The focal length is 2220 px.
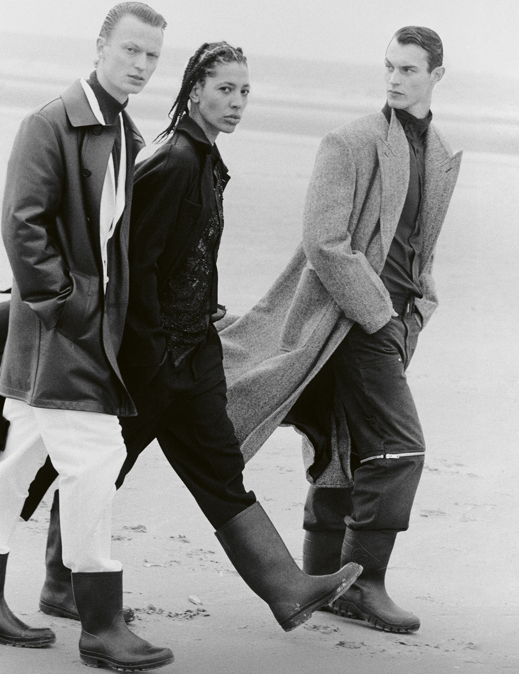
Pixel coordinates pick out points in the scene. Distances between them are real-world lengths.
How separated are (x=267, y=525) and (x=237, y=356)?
1.20 metres

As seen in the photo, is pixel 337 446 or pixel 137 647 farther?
pixel 337 446

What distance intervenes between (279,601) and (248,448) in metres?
0.93

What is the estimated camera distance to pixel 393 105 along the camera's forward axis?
7.45 meters

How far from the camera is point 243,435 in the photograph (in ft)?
24.0

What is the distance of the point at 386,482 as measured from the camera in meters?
7.24

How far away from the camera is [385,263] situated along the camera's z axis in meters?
7.42

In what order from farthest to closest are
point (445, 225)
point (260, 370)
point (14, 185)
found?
point (445, 225) → point (260, 370) → point (14, 185)

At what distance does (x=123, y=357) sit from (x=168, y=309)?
0.20 meters

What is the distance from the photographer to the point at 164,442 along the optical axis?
22.0 feet

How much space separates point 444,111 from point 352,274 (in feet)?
146

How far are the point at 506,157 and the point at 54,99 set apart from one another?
34.2 m

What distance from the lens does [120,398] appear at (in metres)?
6.04

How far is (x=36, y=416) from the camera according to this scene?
5.98m

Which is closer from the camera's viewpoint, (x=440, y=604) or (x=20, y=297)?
(x=20, y=297)

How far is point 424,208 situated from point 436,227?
0.25 ft

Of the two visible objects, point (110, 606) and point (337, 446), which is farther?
point (337, 446)

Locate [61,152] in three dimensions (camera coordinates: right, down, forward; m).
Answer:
(-0.52, -0.48, 5.80)

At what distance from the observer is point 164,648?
6.04 meters

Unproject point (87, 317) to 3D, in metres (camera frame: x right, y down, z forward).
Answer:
(-0.45, -0.05, 5.84)

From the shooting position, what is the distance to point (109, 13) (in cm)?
604

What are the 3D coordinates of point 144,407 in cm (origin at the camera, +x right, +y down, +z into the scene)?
(-33, 20, 646)

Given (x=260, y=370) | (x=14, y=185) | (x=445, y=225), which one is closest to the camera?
(x=14, y=185)
